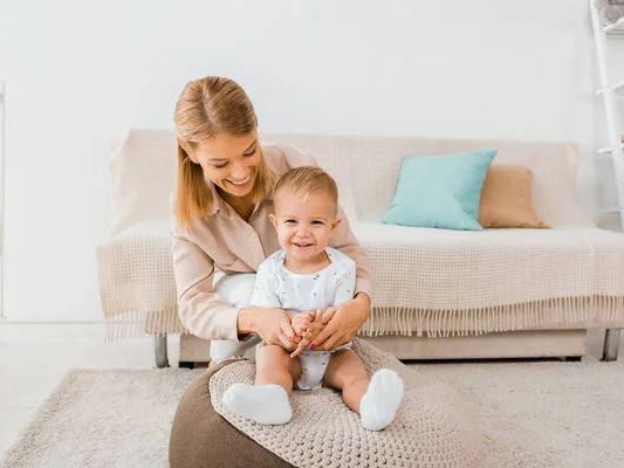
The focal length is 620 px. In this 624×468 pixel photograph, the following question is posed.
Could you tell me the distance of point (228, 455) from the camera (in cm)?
96

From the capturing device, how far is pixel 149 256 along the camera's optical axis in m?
1.70

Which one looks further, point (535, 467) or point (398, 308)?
point (398, 308)

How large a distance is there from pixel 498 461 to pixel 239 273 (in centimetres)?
68

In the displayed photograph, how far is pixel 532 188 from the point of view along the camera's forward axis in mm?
2431

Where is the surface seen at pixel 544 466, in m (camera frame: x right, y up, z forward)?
(0.46, -0.46, 1.22)

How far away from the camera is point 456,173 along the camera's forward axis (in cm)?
222

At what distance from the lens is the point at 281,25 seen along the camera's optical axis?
8.35 ft

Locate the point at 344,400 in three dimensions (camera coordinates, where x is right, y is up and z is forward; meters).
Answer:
(0.06, -0.29, 1.09)

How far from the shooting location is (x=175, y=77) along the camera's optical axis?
8.18 feet

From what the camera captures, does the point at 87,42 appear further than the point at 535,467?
Yes

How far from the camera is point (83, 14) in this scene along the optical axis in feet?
7.96

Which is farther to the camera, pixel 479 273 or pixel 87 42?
pixel 87 42

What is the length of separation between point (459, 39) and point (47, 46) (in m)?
1.69

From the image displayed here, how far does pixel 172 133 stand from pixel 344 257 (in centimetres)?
123

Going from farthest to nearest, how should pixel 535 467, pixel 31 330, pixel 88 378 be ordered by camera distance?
pixel 31 330 > pixel 88 378 > pixel 535 467

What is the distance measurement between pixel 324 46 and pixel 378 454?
198 cm

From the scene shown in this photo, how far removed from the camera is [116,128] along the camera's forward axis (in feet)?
8.10

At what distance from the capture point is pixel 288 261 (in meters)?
1.24

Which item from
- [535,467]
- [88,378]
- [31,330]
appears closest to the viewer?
[535,467]

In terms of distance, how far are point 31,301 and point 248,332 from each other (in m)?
1.60

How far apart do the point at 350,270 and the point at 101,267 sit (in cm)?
80

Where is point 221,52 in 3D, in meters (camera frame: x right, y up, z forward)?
(-0.37, 0.74, 2.52)
